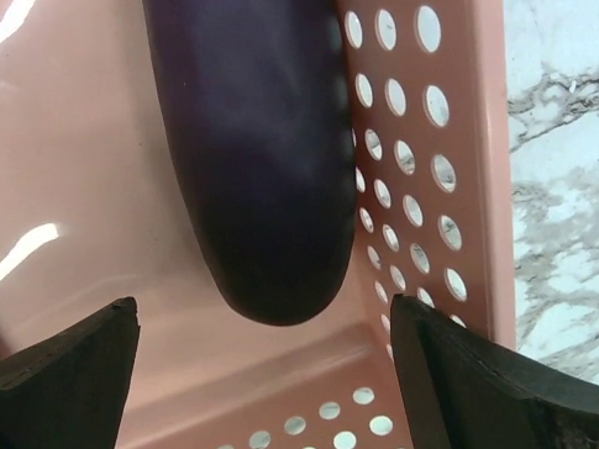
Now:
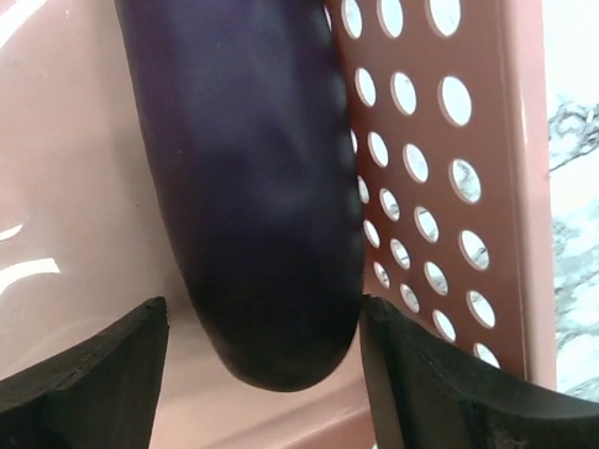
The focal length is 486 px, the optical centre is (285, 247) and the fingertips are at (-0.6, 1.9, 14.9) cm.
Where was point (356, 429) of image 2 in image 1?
[341, 378]
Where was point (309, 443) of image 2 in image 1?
[296, 390]
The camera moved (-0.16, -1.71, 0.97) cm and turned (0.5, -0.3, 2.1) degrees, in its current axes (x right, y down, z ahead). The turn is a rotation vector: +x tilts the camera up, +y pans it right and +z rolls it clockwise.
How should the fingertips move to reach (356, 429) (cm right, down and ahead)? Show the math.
In image 1: (341, 378)
Lens distortion: small
Corrected for the turn = (341, 378) rotated by (-0.5, 0.3, -2.1) degrees = (349, 380)
Disparity in y = 380 - 429 = -49 px
Pixels from centre = 380 - 247 = 133 px
Depth = (focal length × move down - pixels from centre × move ahead) / disparity = (486 × (-1.71) - 133 × 0.97) / (-49) = (-831.06 - 129.01) / (-49) = -960.07 / (-49) = 19.6 cm
Right of the camera = (x - centre x) × depth / focal length = (356 - 285) × 19.6 / 486 = 2.9 cm
Down from the camera = (y - centre y) × depth / focal length = (429 - 247) × 19.6 / 486 = 7.3 cm
Offset = (right, down, depth) - fingertips = (2.9, 7.3, 19.6) - (-0.6, 1.9, 14.9) = (3.5, 5.4, 4.7) cm
Between the fingers? no
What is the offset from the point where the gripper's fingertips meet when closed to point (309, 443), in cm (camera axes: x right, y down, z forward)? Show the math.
In image 1: (296, 390)
Lens distortion: small
Corrected for the turn = (296, 390) rotated by (-0.5, 0.3, -2.1) degrees = (304, 394)
Disparity in y = 394 - 443 = -49 px
Pixels from centre = 394 - 247 = 147 px
Depth = (focal length × move down - pixels from centre × move ahead) / disparity = (486 × (-1.71) - 147 × 0.97) / (-49) = (-831.06 - 142.59) / (-49) = -973.65 / (-49) = 19.9 cm
Right of the camera = (x - centre x) × depth / focal length = (309 - 285) × 19.9 / 486 = 1.0 cm
Down from the camera = (y - centre y) × depth / focal length = (443 - 247) × 19.9 / 486 = 8.0 cm
Offset = (right, down, depth) - fingertips = (1.0, 8.0, 19.9) - (-0.6, 1.9, 14.9) = (1.6, 6.1, 5.0) cm
Between the fingers? no
